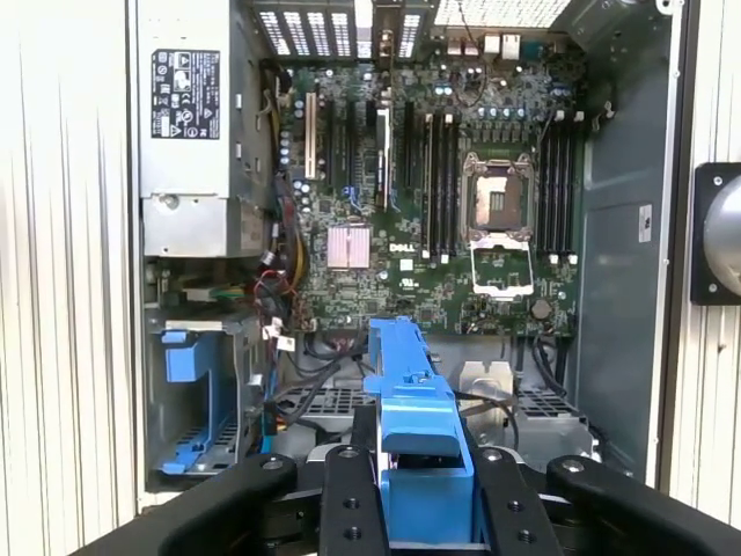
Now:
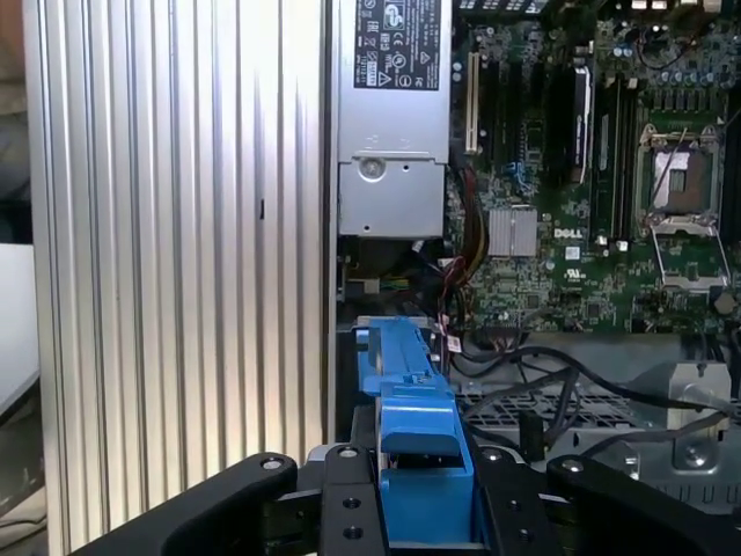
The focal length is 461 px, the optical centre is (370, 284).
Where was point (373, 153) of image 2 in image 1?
[169, 190]
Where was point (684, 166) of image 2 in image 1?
[503, 189]
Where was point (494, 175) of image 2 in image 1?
[336, 197]
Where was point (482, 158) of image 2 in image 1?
[324, 182]
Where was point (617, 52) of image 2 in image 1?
[439, 91]
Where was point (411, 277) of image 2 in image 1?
[246, 287]
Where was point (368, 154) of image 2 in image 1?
[165, 191]
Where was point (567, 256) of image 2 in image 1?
[402, 267]
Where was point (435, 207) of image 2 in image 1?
[221, 234]
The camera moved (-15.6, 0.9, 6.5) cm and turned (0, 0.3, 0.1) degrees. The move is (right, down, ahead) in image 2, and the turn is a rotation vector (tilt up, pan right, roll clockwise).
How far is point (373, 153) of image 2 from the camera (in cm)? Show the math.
In image 1: (169, 190)
Lens distortion: small
Without the rotation = (169, 190) rotated by (0, -0.3, -0.1) degrees = (166, 190)
Disparity in x = 166 − 373 = -207 px
Pixels from centre = 166 − 370 = -204 px
Depth = (focal length × move right − pixels from centre × move ahead) / disparity = (461 × (-15.6) − (-204) × 6.5) / (-207) = (-7191.6 − (-1326)) / (-207) = -5865.6 / (-207) = 28.3 cm
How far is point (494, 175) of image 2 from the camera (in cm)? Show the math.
In image 1: (336, 197)
Lens distortion: small
Without the rotation = (336, 197) rotated by (0, -0.3, -0.1) degrees = (333, 197)
Disparity in x = 333 − 494 = -161 px
Pixels from centre = 333 − 370 = -37 px
Depth = (focal length × move right − pixels from centre × move ahead) / disparity = (461 × (-15.6) − (-37) × 6.5) / (-161) = (-7191.6 − (-240.5)) / (-161) = -6951.1 / (-161) = 43.2 cm
